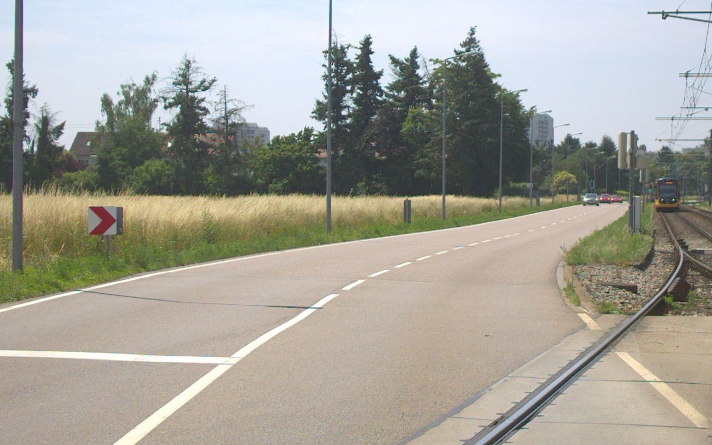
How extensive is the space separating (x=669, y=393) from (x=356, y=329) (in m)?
5.76

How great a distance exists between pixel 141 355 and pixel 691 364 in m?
4.96

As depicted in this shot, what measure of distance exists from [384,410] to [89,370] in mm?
3170

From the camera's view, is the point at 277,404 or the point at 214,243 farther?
the point at 214,243

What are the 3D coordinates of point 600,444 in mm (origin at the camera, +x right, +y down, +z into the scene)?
(1525, 1379, 10428)

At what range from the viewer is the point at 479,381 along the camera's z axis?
44.6 feet

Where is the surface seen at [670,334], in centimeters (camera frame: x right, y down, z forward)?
(346, 122, 1838)

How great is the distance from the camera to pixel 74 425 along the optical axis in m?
10.9

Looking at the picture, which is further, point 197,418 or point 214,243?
point 214,243

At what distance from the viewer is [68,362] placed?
46.9ft

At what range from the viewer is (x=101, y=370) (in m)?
13.9

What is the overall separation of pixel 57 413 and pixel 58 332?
5.69 m

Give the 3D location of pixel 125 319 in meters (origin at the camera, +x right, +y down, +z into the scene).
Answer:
(-2.55, 1.07, 18.63)

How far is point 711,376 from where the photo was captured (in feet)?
46.6

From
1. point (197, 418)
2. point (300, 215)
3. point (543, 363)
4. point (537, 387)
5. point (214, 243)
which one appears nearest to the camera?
point (197, 418)

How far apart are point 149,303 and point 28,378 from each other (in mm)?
8145

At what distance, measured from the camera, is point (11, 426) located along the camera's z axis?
10.8m

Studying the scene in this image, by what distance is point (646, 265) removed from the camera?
35.1 m

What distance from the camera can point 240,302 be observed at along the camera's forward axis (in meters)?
22.0

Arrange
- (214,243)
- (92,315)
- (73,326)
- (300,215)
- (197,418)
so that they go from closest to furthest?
1. (197,418)
2. (73,326)
3. (92,315)
4. (214,243)
5. (300,215)

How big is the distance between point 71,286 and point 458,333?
800 centimetres

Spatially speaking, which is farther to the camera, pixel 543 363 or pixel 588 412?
pixel 543 363

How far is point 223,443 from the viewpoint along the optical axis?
10.2 meters
